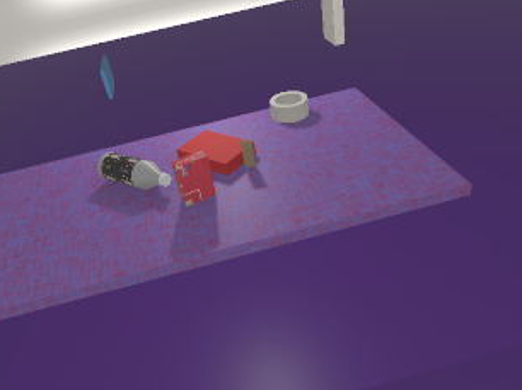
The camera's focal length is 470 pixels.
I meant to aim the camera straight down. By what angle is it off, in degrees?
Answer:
54°.
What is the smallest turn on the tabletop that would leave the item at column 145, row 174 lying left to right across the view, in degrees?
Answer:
30°.
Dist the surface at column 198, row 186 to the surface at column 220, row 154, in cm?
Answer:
14.2 centimetres.
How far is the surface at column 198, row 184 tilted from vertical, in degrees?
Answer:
0°.
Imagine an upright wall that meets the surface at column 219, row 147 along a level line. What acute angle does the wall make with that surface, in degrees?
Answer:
90°.
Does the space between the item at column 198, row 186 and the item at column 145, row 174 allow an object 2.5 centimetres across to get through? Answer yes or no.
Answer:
Yes.
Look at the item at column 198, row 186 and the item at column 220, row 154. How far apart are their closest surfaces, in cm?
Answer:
5.6 centimetres.
